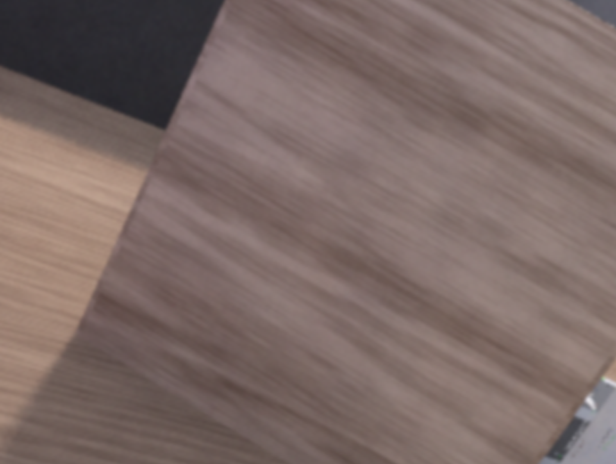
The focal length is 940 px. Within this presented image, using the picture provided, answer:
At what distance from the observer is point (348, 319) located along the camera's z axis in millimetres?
572

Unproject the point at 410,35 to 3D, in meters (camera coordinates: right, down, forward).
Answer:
(0.056, -0.107, 0.522)

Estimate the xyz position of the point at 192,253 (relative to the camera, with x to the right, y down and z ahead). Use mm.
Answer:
(-72, 14, 587)

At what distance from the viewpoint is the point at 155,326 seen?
0.607 metres

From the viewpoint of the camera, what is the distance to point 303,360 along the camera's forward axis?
1.925 ft

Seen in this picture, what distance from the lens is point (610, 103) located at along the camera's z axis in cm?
50.4

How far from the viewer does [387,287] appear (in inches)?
22.08

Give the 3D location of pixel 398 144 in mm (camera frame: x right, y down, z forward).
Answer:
(52, -49, 538)

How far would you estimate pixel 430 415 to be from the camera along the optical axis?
57.4 cm

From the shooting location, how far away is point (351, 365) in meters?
0.579

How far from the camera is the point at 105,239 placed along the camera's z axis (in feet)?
2.498

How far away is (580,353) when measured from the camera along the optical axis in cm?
54.1
